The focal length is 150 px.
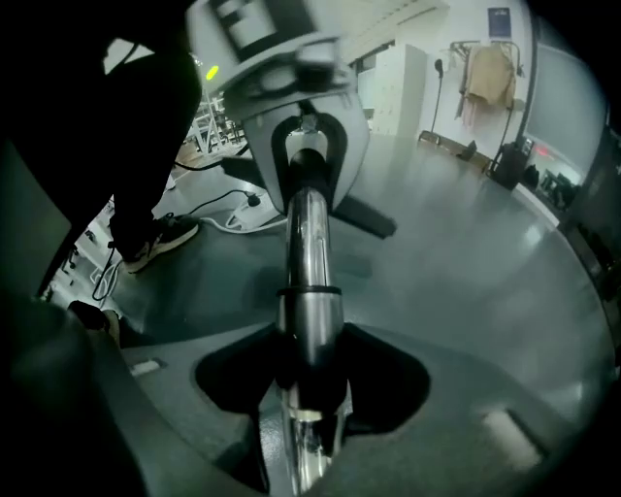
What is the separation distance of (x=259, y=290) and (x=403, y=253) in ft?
1.006

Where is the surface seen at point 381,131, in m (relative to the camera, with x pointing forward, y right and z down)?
(2.163, 1.321, -2.219)

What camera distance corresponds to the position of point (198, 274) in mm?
289

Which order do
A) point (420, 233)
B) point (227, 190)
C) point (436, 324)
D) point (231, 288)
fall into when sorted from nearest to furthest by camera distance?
1. point (436, 324)
2. point (231, 288)
3. point (420, 233)
4. point (227, 190)

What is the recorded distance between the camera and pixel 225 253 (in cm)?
32.1

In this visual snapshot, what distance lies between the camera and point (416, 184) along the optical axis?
49.2cm

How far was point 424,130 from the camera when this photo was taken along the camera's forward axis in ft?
5.272

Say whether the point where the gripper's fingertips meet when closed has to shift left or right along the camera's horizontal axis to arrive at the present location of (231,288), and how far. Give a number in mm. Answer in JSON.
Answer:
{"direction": "left", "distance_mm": 153}

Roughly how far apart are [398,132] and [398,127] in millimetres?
82

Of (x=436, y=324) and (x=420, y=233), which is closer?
(x=436, y=324)

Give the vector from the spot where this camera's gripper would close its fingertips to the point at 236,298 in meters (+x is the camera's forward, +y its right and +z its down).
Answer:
(0.143, -0.136, 0.041)

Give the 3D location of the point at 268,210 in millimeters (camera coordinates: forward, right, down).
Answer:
(369, -116, -102)

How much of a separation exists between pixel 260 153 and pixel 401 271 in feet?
1.001

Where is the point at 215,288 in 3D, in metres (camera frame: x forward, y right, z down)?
(0.264, -0.199, 0.083)

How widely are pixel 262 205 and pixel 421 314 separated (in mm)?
444

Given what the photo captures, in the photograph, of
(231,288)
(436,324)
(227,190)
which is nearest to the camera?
(436,324)

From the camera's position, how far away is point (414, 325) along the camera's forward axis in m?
0.198

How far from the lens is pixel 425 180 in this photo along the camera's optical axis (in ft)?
1.720

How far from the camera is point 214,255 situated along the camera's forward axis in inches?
12.58

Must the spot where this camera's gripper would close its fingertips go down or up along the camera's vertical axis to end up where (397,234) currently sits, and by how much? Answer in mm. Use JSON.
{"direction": "up", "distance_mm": 88}

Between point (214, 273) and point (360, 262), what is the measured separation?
1.039 ft

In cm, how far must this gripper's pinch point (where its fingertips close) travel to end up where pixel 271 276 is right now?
18.3

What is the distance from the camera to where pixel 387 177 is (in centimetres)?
53.5

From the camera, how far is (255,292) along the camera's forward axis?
25.4 cm

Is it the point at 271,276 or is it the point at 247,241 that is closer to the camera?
the point at 271,276

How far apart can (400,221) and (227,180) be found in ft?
2.490
